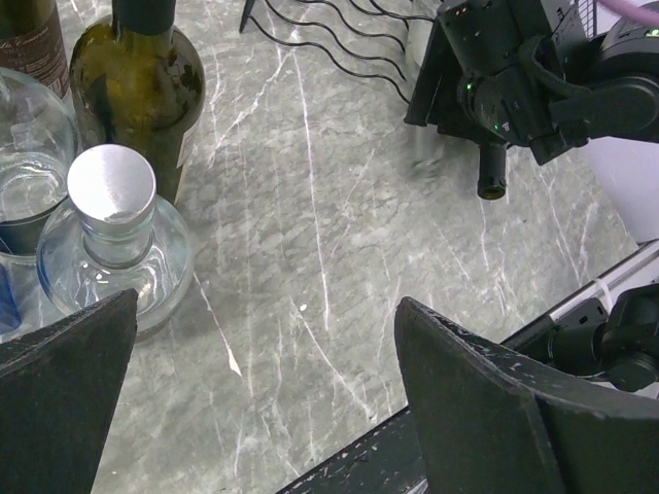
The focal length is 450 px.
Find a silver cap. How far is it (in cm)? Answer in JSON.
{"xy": [109, 180], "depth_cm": 17.1}
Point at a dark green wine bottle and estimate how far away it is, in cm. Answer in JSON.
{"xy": [22, 21], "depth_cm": 25.7}
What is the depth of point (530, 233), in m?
0.571
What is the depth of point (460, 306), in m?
0.503
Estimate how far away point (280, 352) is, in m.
0.421
